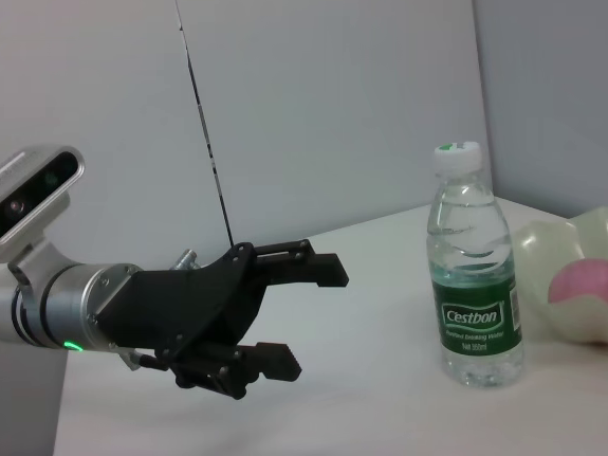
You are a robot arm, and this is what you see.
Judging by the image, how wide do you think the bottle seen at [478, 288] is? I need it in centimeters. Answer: Around 5.8cm across.
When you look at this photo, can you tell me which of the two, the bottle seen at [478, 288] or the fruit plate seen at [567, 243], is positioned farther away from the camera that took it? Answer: It would be the fruit plate.
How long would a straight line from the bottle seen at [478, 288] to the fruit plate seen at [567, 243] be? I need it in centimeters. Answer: Around 21.5cm.
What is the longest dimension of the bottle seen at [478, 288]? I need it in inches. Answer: Estimated 7.1in.
